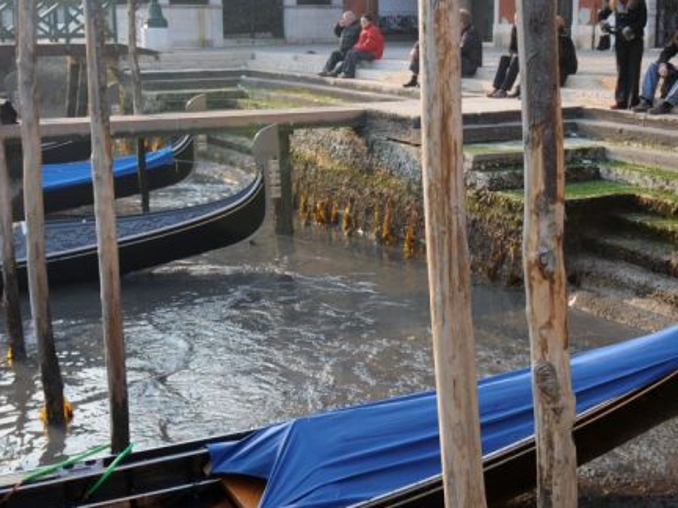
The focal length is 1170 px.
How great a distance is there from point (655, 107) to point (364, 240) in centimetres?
264

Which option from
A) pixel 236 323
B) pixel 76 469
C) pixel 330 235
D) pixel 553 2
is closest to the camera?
pixel 553 2

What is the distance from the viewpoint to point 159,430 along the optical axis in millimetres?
5808

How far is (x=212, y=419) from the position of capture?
5.88m

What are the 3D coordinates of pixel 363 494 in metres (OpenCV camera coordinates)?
(0.09, 0.84, 4.08)

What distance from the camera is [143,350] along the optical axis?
7116 millimetres

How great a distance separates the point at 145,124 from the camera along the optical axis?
9401 mm

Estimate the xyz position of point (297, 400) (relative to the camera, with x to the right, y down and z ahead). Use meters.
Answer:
(-0.21, 0.76, 6.09)

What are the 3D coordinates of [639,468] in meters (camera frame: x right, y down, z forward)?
(1.31, 0.94, 5.01)

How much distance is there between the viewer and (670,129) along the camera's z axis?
8363 mm

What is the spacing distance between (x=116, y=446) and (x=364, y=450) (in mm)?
1399

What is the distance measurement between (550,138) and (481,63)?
9.83 meters

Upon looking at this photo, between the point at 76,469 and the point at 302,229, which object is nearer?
the point at 76,469

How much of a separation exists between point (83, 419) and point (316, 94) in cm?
780

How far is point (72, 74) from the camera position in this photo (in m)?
15.4

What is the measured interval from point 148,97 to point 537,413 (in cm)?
1333

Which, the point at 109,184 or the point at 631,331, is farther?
the point at 631,331

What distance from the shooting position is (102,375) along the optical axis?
6664mm

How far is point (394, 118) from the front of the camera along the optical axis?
9.65 meters

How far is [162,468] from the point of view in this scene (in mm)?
4381

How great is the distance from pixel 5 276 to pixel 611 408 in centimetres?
367

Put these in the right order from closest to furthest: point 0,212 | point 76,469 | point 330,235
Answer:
point 76,469, point 0,212, point 330,235
